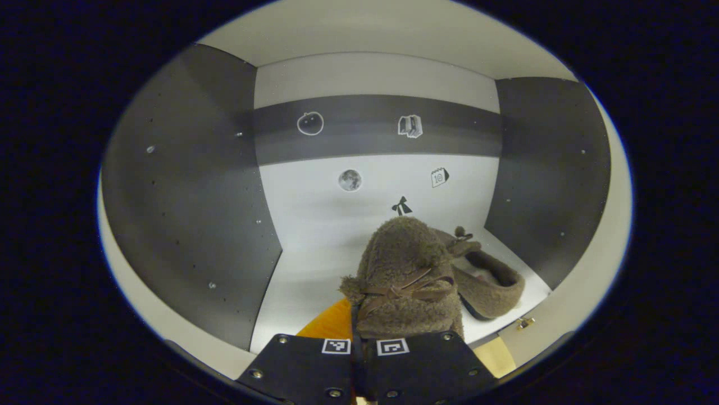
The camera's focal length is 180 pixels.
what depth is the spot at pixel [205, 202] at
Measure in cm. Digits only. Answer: 12.5
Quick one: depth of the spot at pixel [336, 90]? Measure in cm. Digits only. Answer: 19.8
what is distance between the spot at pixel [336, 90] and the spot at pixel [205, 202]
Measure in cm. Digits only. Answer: 22.2
